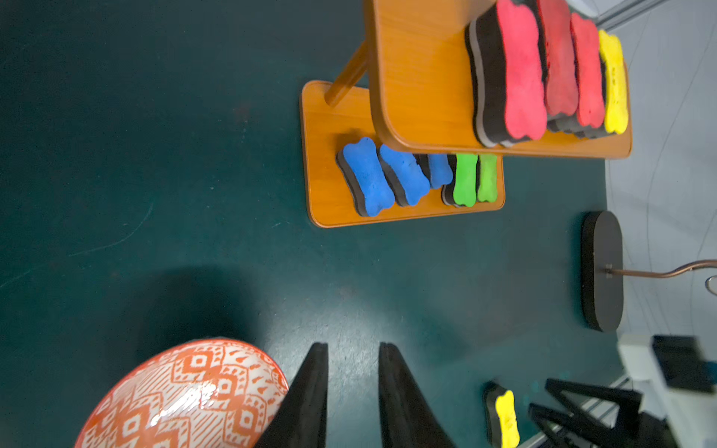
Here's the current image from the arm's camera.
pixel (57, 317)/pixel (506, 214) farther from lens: Pixel (506, 214).
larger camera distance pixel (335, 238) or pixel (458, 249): Pixel (458, 249).
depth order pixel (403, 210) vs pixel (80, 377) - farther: Pixel (403, 210).
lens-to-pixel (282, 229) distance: 0.233 m.
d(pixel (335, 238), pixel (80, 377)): 0.205 m.
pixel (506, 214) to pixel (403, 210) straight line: 0.198 m.
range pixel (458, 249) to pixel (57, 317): 0.375 m.
